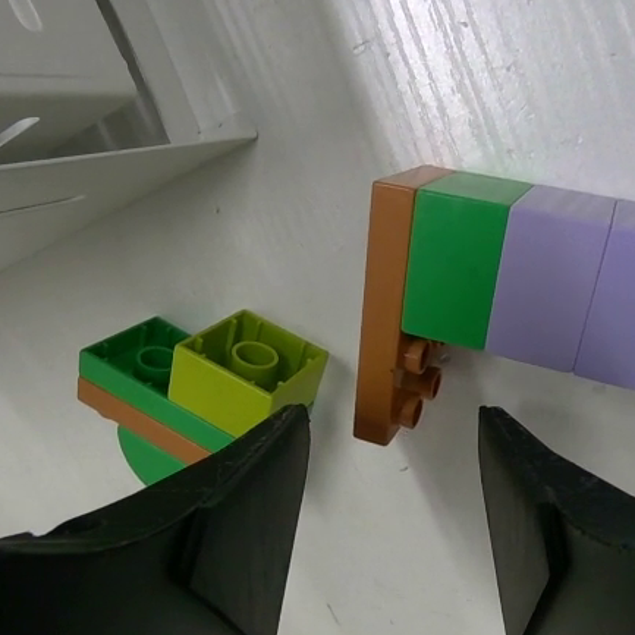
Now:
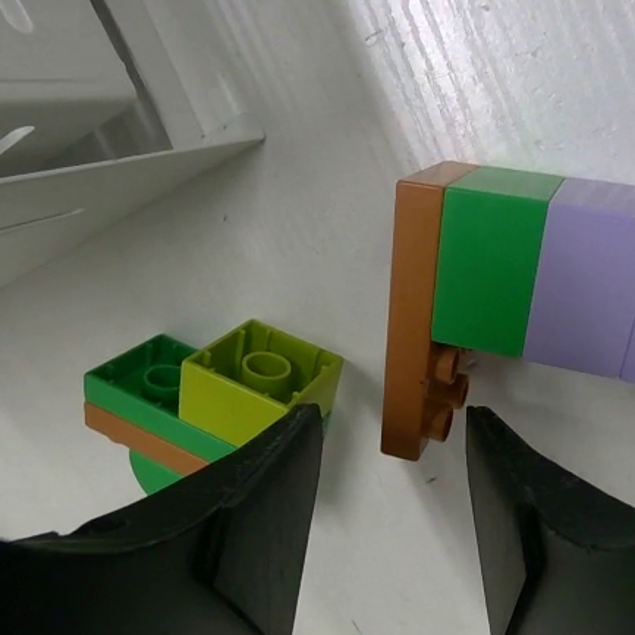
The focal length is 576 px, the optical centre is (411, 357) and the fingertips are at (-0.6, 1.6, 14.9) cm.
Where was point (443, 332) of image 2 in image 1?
[412, 325]
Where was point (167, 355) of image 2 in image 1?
[161, 338]
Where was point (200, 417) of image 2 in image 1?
[188, 399]
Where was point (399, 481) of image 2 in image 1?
[374, 469]
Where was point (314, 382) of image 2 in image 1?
[299, 373]
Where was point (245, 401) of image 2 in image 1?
[233, 387]
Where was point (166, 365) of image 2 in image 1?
[159, 347]
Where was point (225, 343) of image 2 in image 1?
[216, 331]
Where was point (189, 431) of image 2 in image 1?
[177, 412]
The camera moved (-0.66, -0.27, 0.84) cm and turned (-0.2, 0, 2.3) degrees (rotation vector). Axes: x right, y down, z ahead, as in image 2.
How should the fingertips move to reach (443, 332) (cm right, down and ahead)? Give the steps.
Same point in image 1: (412, 325)
Lens distortion: small
Corrected for the turn = (412, 325) rotated by (0.2, 0, -2.3) degrees = (411, 323)
Parallax in x = 411 - 443 = -32 px
Pixels from centre = 411 - 411 = 0 px
Depth = (focal length · move right - pixels from centre · move ahead) / parallax = (576 · (-0.66) - 0 · 0.84) / (-32) = (-380.16 - 0) / (-32) = -380.16 / (-32) = 11.9 cm
Right of the camera = (x - centre x) · depth / focal length = (443 - 411) · 11.9 / 576 = 0.7 cm
Down from the camera = (y - centre y) · depth / focal length = (332 - 357) · 11.9 / 576 = -0.5 cm
From the fingertips = (right, down, depth) - fingertips = (0.7, -0.5, 11.9) - (-0.6, 1.6, 14.9) = (1.3, -2.1, -3.0) cm
Between the fingers? no
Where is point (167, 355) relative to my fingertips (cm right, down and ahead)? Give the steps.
Same point in image 1: (161, 338)
Lens distortion: small
Corrected for the turn = (161, 338) rotated by (0.2, 0, -2.3) degrees = (160, 346)
Parallax in y = 346 - 355 = -9 px, too small to triangulate
Depth ≈ 18.1 cm
Right of the camera = (x - centre x) · depth / focal length = (167 - 411) · 18.1 / 576 = -7.7 cm
Down from the camera = (y - centre y) · depth / focal length = (355 - 357) · 18.1 / 576 = -0.1 cm
From the fingertips = (right, down, depth) - fingertips = (-7.7, -0.1, 18.1) - (-0.6, 1.6, 14.9) = (-7.1, -1.7, 3.2) cm
Between the fingers? no
